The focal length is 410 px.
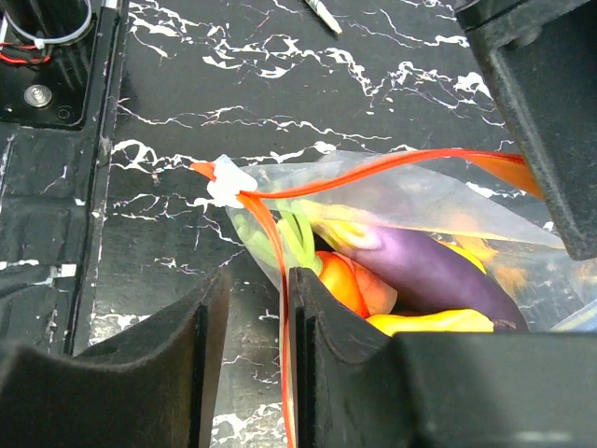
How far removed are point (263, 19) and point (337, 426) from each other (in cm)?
41.0

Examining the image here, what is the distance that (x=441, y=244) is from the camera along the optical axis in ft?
0.834

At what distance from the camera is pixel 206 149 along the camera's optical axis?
34.3 cm

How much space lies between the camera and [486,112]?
433 mm

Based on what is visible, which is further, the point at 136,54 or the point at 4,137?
the point at 136,54

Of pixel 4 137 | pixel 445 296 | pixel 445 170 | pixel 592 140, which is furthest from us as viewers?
pixel 445 170

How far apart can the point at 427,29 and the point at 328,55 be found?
0.127 metres

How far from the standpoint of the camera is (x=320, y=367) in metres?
0.074

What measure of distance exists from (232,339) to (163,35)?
0.276 meters

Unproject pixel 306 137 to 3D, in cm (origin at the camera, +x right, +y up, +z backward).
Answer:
(0.7, 7.9, -37.1)

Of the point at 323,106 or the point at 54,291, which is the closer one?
the point at 54,291

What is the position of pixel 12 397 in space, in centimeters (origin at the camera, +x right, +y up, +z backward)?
(-2.4, -1.5, -3.2)

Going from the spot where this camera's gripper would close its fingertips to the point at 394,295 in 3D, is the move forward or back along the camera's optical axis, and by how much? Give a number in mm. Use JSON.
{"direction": "forward", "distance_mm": 97}

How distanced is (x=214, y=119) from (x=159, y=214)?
9.8 cm

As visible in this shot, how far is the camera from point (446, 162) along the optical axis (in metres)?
0.401

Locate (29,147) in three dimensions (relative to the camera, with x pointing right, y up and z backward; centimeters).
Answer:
(-21.2, 6.0, -30.8)

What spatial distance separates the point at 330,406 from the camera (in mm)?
64

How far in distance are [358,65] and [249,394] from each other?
0.321m

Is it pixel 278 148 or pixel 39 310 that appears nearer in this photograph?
pixel 39 310

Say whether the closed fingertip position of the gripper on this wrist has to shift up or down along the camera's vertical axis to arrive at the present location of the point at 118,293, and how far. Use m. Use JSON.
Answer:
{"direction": "down", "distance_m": 0.033}

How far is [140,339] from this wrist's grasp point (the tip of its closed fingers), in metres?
0.073

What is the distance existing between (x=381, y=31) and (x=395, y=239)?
28.9cm

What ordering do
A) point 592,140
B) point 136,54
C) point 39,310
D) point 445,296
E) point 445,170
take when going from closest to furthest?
point 592,140 < point 445,296 < point 39,310 < point 136,54 < point 445,170

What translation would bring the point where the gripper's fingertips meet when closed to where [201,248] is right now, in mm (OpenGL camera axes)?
(-63, -1, -170)

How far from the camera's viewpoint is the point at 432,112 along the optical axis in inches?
16.36

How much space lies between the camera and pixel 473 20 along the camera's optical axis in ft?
0.262

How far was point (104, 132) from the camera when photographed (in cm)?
32.6
